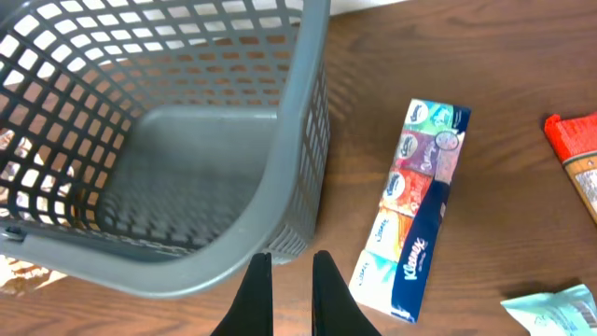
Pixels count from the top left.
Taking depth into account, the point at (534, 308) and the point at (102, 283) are 14.7 inches apart.
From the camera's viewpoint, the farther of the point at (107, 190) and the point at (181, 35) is the point at (107, 190).
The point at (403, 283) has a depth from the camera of 12.3 inches.
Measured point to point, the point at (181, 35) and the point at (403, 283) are 15.5 inches apart.
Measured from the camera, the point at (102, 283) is 5.9 inches away.
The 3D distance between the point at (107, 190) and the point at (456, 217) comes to 20.6 inches.
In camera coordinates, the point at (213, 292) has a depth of 16.6 inches.
